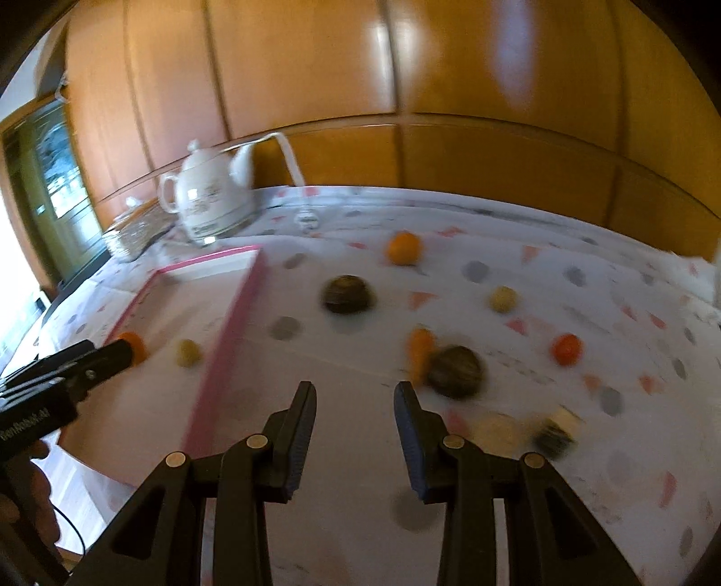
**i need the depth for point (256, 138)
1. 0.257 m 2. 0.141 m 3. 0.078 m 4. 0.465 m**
4

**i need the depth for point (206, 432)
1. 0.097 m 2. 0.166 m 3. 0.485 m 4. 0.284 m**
2

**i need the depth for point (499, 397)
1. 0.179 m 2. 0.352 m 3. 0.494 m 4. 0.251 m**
1

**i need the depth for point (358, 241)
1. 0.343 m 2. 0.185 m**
1

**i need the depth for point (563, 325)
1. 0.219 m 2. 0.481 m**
1

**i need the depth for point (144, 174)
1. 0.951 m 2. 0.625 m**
2

